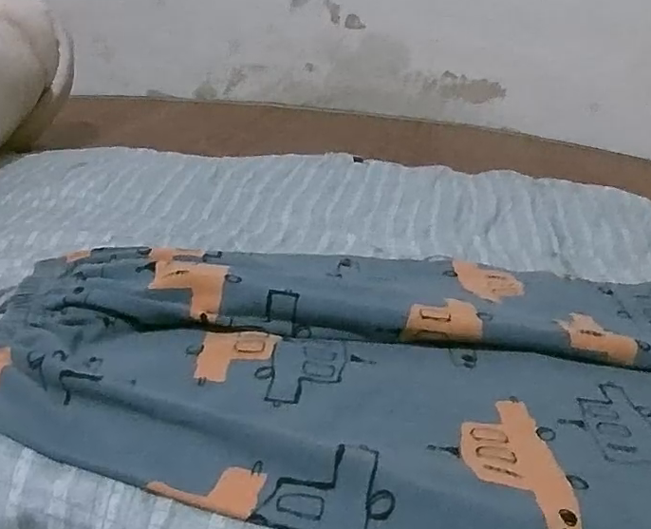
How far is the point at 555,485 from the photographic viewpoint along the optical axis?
9.87 inches

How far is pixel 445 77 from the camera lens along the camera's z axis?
1531mm

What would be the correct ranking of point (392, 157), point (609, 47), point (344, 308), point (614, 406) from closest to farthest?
point (614, 406) < point (344, 308) < point (392, 157) < point (609, 47)

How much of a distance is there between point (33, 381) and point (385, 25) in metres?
1.396

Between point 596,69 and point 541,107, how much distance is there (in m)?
0.159

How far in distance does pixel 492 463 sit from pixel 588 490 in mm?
40

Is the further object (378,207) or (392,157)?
(392,157)

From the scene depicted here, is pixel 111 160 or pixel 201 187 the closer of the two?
pixel 201 187

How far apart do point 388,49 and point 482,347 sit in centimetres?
127.7

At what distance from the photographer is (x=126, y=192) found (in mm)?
644

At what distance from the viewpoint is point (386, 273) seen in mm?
476

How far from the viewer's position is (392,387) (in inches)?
12.72

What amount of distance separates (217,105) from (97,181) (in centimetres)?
85.4

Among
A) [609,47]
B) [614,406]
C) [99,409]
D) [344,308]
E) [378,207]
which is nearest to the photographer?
[99,409]

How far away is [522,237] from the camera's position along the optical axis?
0.599m

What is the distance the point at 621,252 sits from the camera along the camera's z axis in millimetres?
575

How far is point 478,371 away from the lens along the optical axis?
34.6cm

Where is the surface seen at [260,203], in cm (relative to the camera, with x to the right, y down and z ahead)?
(-5.7, -5.5, 62.9)

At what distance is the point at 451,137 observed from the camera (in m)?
1.361

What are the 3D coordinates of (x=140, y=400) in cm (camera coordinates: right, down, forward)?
(-7.2, 5.2, 26.5)

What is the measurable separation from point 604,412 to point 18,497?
0.264 metres

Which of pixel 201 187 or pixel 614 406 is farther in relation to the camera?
pixel 201 187

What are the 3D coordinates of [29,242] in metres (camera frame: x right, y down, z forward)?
(-0.230, -0.024, 0.524)
